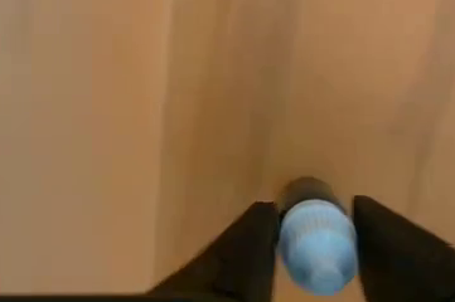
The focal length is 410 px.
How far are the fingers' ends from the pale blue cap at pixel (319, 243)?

24 millimetres

